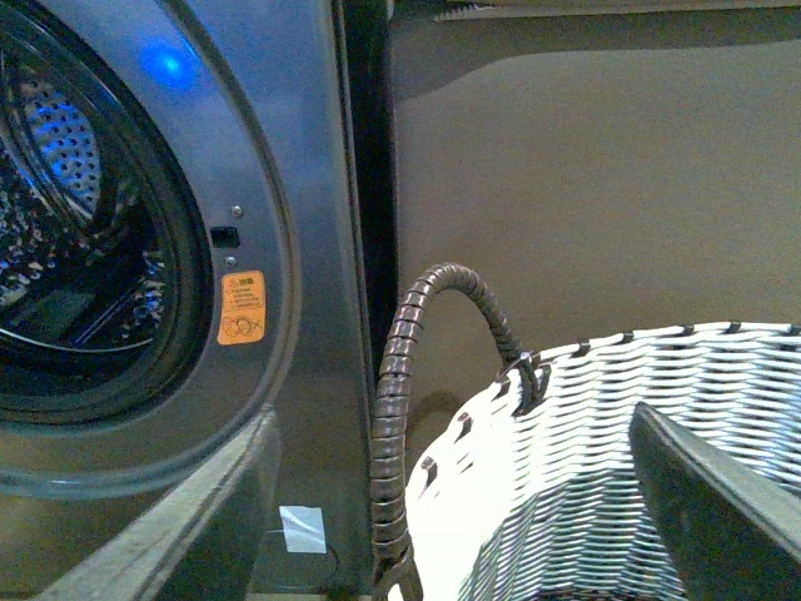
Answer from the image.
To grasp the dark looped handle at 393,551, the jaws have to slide left.
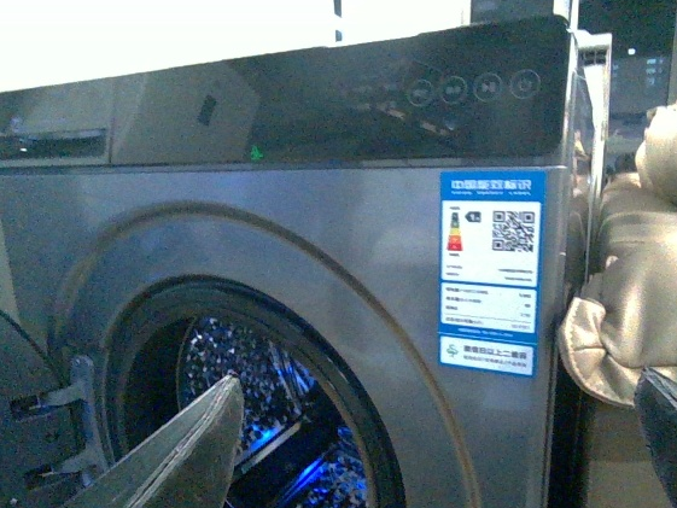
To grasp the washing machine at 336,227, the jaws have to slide left.
